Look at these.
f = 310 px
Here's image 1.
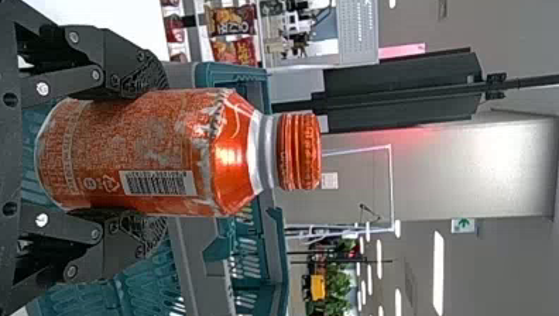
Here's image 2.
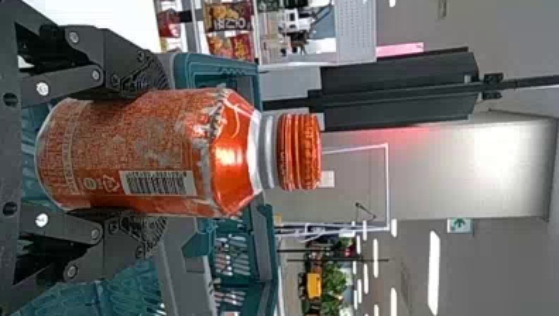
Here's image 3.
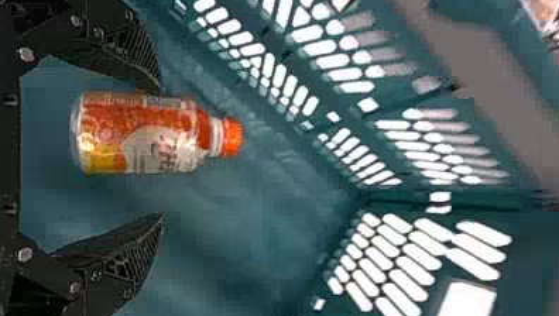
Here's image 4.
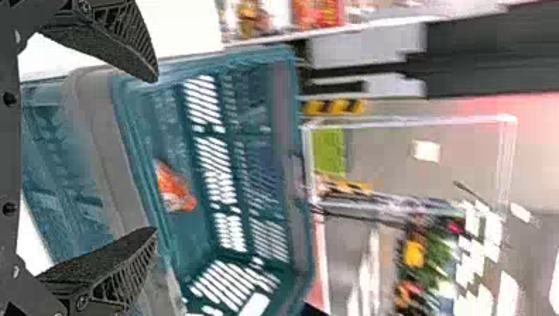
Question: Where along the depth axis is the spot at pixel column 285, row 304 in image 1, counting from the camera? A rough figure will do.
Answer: 2 ft

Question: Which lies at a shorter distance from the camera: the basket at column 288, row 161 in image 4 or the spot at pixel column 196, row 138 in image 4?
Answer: the basket at column 288, row 161 in image 4

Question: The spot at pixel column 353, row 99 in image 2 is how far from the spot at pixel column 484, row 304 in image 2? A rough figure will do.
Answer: 9 ft

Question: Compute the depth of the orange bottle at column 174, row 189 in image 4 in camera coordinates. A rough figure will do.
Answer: 2 ft

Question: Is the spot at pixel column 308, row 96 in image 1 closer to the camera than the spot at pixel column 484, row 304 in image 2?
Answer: yes

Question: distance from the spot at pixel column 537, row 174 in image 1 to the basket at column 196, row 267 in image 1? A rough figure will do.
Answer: 9 ft

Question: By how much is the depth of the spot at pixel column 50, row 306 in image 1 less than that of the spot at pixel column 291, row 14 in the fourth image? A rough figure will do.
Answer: 3 ft

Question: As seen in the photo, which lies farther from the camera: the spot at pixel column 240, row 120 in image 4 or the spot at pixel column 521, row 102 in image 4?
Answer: the spot at pixel column 521, row 102 in image 4

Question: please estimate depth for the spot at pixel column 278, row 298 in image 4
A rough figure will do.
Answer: 2 ft

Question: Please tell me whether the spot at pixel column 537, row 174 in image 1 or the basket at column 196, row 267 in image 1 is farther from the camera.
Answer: the spot at pixel column 537, row 174 in image 1

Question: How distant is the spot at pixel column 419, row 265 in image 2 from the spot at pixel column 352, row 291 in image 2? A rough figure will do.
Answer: 6 ft

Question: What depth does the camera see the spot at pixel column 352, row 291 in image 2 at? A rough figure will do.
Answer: 19 ft

